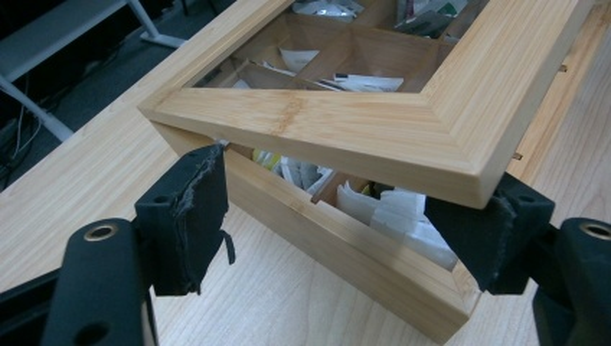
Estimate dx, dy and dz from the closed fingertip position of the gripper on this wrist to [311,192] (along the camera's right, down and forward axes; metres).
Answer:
(-0.006, 0.009, 0.068)

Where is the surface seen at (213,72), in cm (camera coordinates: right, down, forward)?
(-7.2, -7.9, 24.5)

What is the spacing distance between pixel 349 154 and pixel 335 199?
0.09m

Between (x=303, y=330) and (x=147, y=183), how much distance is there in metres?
0.20

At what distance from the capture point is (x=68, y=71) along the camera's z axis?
5.822 feet

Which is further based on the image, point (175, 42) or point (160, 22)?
point (160, 22)

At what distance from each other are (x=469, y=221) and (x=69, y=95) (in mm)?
2191

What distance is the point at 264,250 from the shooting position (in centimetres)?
22.8

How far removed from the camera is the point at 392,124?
0.08 m

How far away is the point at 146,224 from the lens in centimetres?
6.7

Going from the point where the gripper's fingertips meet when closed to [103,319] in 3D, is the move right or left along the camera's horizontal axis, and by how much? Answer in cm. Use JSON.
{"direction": "left", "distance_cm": 3.8}

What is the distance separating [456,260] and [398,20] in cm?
23.2

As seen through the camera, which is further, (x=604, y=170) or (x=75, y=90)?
(x=75, y=90)

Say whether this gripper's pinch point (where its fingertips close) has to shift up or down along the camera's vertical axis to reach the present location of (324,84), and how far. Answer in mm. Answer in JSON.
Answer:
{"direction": "up", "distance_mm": 67}

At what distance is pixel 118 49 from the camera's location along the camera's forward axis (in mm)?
1942

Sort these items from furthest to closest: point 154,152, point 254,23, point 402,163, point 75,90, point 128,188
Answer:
point 75,90 > point 154,152 > point 128,188 > point 254,23 > point 402,163

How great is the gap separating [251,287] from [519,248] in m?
0.18

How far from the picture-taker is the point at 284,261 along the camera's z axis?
0.722 ft

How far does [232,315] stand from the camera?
20.6 cm

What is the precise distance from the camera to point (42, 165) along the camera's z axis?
34.6cm

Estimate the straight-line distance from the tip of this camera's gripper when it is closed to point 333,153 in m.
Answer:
0.03

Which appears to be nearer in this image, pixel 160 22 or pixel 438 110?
pixel 438 110

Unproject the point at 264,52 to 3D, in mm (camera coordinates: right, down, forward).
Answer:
(-36, -105, 272)

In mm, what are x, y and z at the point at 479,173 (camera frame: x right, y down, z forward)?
(33, 0, 59)

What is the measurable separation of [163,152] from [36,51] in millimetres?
1709

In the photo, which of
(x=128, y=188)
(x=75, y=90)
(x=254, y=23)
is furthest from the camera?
(x=75, y=90)

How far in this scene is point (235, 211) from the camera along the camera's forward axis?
25.3cm
